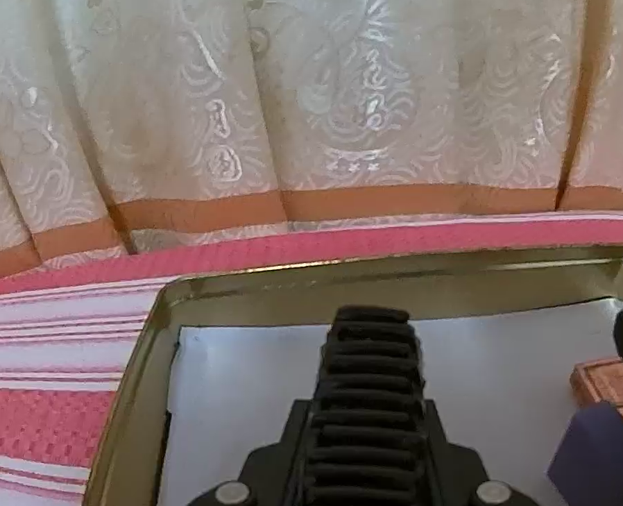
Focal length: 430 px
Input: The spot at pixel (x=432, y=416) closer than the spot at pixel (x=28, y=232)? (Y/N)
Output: Y
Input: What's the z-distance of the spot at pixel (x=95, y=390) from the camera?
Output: 21.7 cm
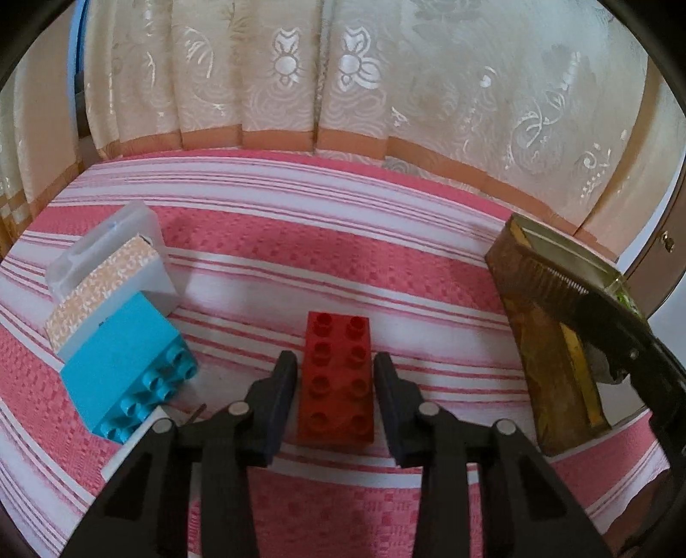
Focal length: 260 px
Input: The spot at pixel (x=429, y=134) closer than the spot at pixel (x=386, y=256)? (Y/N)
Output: N
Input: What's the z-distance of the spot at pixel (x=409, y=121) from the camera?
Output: 27.9 cm
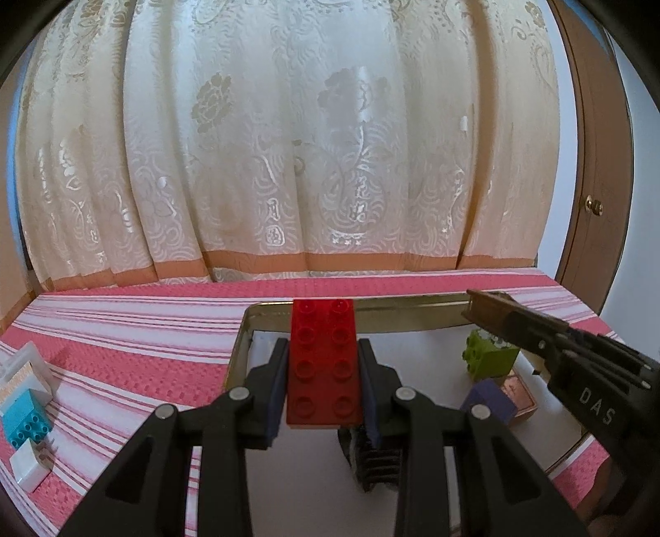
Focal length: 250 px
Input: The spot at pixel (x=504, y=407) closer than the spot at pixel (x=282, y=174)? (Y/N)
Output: Y
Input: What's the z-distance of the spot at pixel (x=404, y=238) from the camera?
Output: 37.5 cm
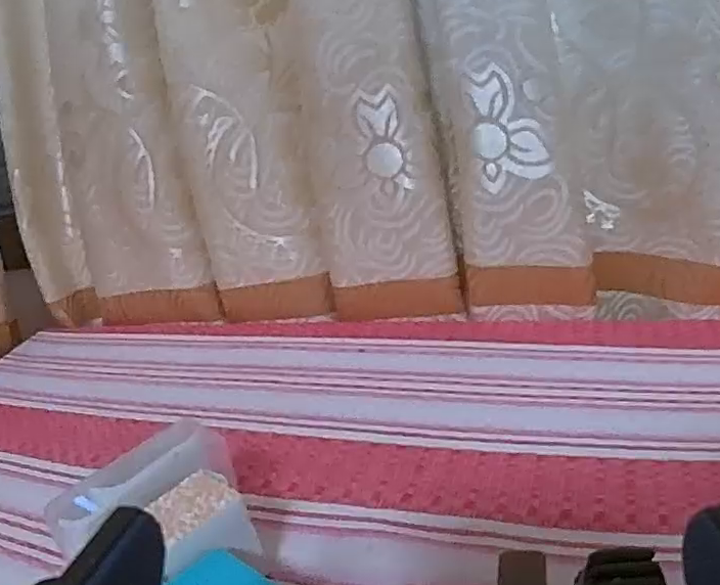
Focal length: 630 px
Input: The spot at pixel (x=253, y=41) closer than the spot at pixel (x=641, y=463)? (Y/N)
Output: N
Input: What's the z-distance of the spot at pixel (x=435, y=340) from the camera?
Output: 41.6 cm
